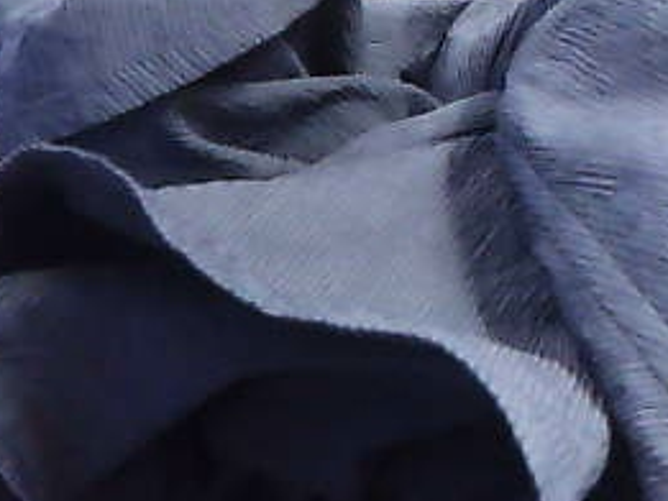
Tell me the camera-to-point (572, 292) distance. around 20.3 cm
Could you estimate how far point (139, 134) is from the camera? around 24.4 cm
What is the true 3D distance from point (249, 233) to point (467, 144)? around 6.7 cm
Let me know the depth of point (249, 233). around 21.8 cm
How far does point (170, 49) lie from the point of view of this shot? around 23.2 cm
